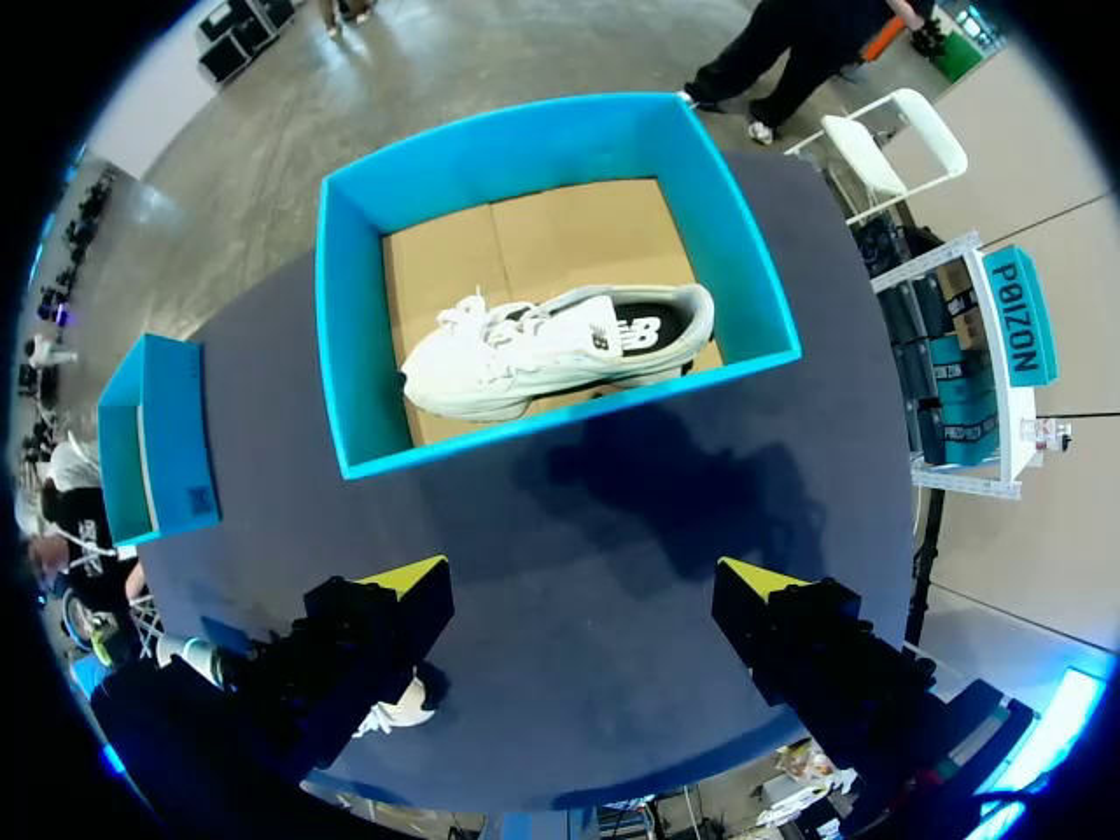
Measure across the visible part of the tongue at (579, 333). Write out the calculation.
Actual span: about 5.9 cm
Edges: (543, 342), (616, 324)
Apparent span = sqrt((616 - 543)^2 + (342 - 324)^2) = 75 px
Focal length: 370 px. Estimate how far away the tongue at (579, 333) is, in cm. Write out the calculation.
Distance = focal length * actual span / apparent span = 370 * 5.9 / 75 = 29.1 cm
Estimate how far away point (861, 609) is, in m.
0.405
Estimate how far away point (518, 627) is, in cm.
38.0
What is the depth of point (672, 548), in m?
0.389
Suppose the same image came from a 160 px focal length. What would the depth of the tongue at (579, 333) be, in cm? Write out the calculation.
Distance = focal length * actual span / apparent span = 160 * 5.9 / 75 = 12.6 cm
